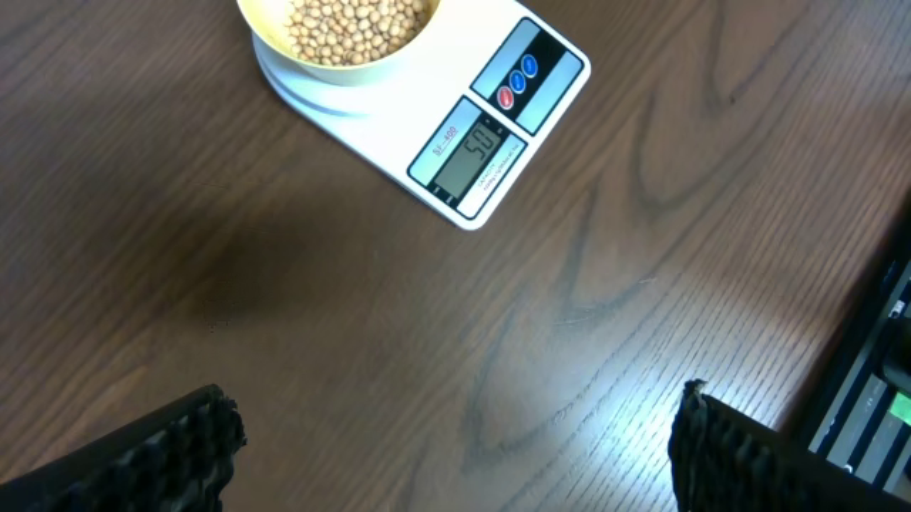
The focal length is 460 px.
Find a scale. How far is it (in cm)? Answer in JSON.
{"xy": [450, 123], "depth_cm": 31.0}
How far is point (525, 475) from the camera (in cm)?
30.5
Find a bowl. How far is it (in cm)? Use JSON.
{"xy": [380, 70], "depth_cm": 26.3}
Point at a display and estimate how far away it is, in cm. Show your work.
Location: (481, 141)
Endpoints: (446, 191), (490, 130)
Apparent size = sqrt((490 - 446)^2 + (191 - 130)^2) = 75 px
Real size: about 5.2 cm
Distance from the camera = focal length * real size / apparent size = 460 * 5.2 / 75 = 31.9 cm
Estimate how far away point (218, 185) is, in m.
0.321
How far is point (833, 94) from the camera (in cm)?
34.6
